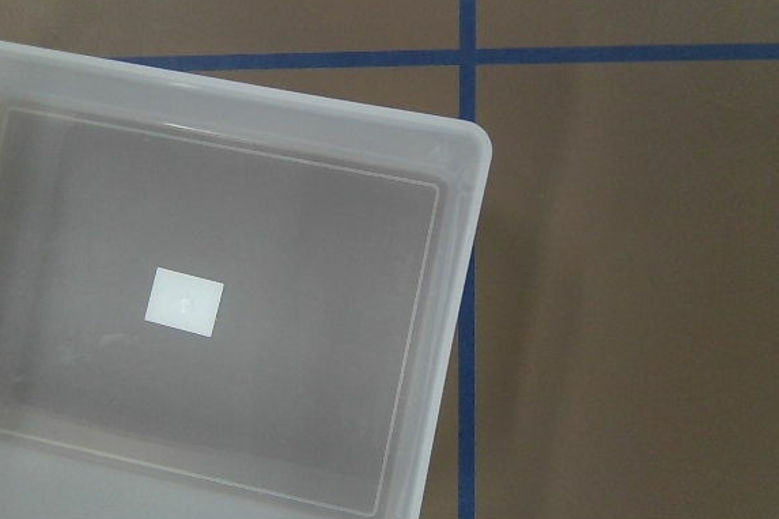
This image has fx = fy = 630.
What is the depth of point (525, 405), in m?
0.39
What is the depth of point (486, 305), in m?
0.39
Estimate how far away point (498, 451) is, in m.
0.39
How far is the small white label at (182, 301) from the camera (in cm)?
41.4
